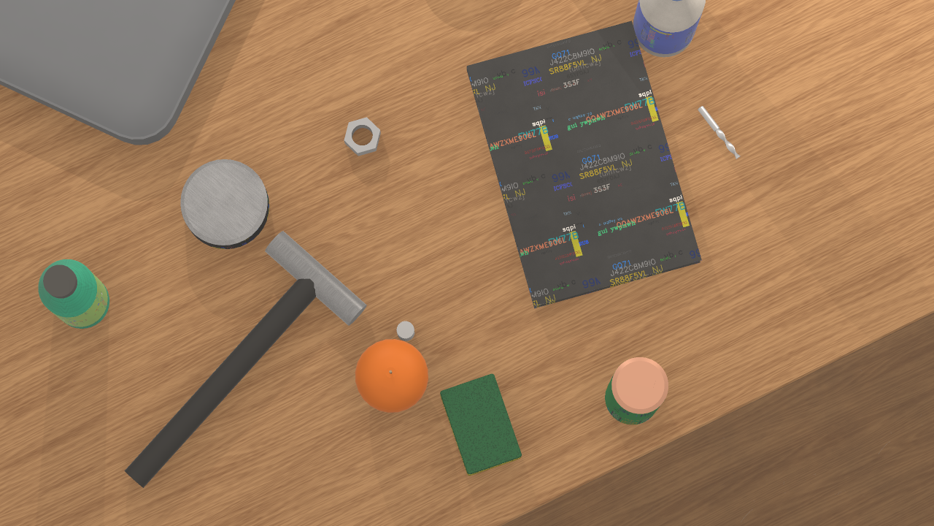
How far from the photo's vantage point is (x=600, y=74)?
8.961 ft

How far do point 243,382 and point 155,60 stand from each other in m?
0.33

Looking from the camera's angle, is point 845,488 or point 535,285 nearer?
point 535,285

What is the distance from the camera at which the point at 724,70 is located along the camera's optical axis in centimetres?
274.9

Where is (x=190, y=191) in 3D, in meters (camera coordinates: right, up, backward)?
(-0.269, 0.070, -2.697)

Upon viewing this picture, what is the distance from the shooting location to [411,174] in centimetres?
273.5

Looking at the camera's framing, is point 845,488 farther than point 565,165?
Yes

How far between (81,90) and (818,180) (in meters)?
0.73

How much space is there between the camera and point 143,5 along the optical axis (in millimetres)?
2755

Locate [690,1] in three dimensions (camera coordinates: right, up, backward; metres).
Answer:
(0.210, 0.246, -2.599)

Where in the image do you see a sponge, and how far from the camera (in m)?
(481, 424), 2.674 m

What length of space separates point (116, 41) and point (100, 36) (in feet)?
0.06

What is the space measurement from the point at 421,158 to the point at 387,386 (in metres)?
0.24

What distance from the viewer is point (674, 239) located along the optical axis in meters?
2.71

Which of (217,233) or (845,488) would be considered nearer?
(217,233)

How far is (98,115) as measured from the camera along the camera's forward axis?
8.989 ft

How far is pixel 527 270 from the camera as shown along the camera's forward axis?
270.4 cm

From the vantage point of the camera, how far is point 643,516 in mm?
3406

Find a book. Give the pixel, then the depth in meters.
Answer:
(583, 164), 2.719 meters
